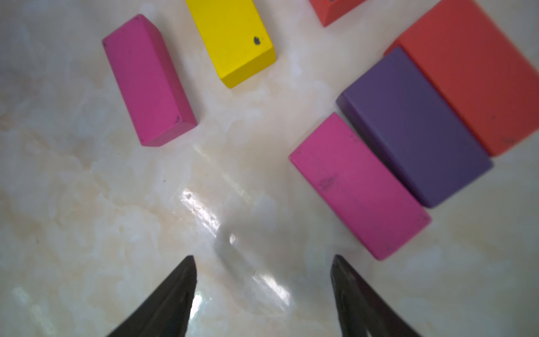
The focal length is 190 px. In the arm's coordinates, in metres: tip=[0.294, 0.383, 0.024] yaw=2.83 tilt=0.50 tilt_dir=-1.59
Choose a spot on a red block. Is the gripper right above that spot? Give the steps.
Red block: pixel (470, 61)
Where the gripper would land: (267, 259)
Offset right in the picture ≈ 0.085 m
Offset up in the picture ≈ 0.088 m
Picture right, in the arm's axes = (cos(yaw), sin(yaw)) = (cos(2.83), sin(2.83)) = (-0.952, 0.307)
Picture up, in the arm's axes = (-sin(yaw), cos(yaw)) = (-0.307, -0.952)
Move = offset right × picture right + offset up × picture up = 0.085 × (-0.952, 0.307) + 0.088 × (-0.307, -0.952) = (-0.108, -0.058) m
Target = tip + move = (0.294, 0.383) + (-0.108, -0.058) = (0.186, 0.325) m
Length of the move = √((-0.108)² + (-0.058)²) = 0.123 m
Lined up (within 0.02 m)? 0.123 ≥ 0.02, so no
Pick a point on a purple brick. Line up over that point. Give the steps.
Purple brick: pixel (405, 121)
Where the gripper would land: (267, 259)
Offset right in the picture ≈ 0.061 m
Offset up in the picture ≈ 0.067 m
Picture right, in the arm's axes = (cos(yaw), sin(yaw)) = (cos(2.83), sin(2.83)) = (-0.952, 0.307)
Picture up, in the arm's axes = (-sin(yaw), cos(yaw)) = (-0.307, -0.952)
Move = offset right × picture right + offset up × picture up = 0.061 × (-0.952, 0.307) + 0.067 × (-0.307, -0.952) = (-0.079, -0.045) m
Target = tip + move = (0.294, 0.383) + (-0.079, -0.045) = (0.215, 0.338) m
Length of the move = √((-0.079)² + (-0.045)²) = 0.091 m
Lined up already (within 0.02 m)? 0.091 ≥ 0.02, so no
